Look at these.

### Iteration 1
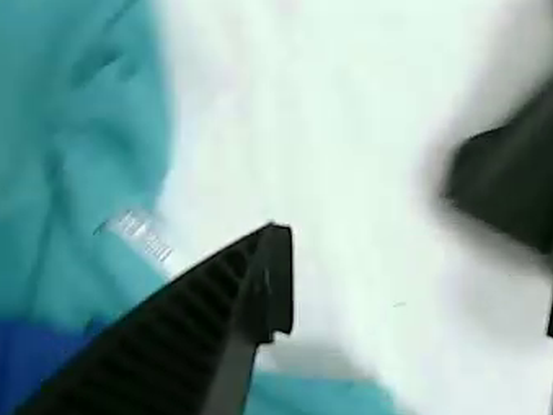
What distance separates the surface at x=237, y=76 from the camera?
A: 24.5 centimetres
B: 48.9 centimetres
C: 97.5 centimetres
A

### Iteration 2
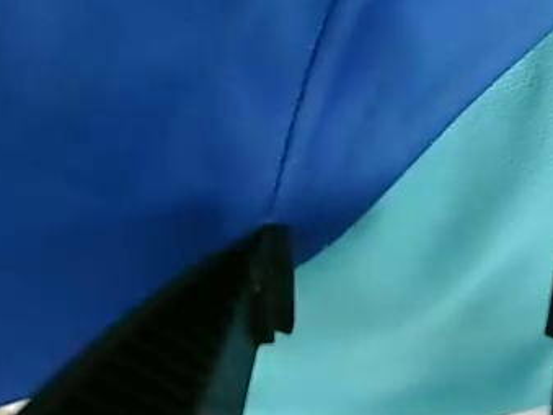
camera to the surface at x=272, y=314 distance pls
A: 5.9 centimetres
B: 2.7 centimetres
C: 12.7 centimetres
C
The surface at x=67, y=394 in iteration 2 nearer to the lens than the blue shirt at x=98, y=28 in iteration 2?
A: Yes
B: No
A
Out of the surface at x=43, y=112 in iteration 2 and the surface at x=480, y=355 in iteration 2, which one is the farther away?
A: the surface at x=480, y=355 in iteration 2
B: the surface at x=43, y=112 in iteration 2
A
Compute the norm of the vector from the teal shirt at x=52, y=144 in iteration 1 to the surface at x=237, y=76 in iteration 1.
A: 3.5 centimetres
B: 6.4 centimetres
B
